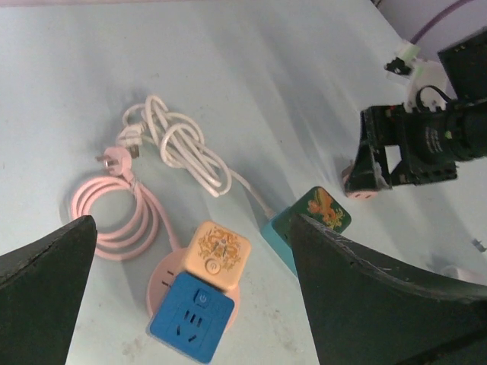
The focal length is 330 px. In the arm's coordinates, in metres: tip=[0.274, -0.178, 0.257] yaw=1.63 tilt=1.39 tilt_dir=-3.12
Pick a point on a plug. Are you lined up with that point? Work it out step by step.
Plug: pixel (194, 313)
Going straight down, the gripper lands at: (150, 300)
Offset right in the image ≈ 0.034 m
Offset up in the image ≈ -0.019 m
Image right, in the arm's axes = (cos(yaw), sin(yaw)) = (cos(1.63), sin(1.63)) = (-0.059, 0.998)
Image up, in the arm's axes = (-sin(yaw), cos(yaw)) = (-0.998, -0.059)
Move = offset right × image right + offset up × image up = 0.034 × (-0.059, 0.998) + (-0.019) × (-0.998, -0.059) = (0.017, 0.035) m
Goal = tip + move = (0.274, -0.178) + (0.017, 0.035) = (0.291, -0.143) m
Length of the move = √(0.017² + 0.035²) = 0.039 m
Lined up (within 0.02 m)? 0.039 ≥ 0.02, so no
